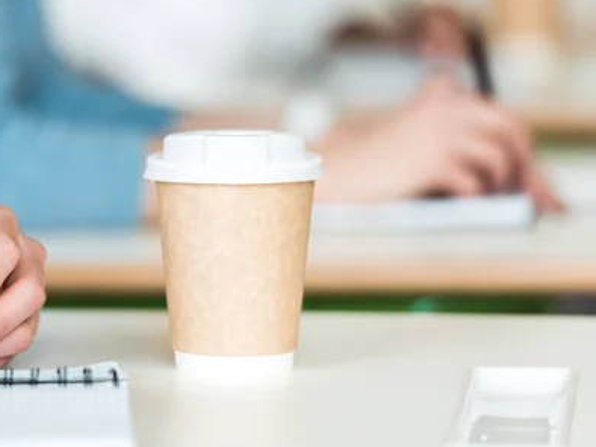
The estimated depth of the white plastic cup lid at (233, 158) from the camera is 1.32 meters.
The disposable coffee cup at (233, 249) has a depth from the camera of 1.33 meters.
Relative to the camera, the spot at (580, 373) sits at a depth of 1.35 meters.
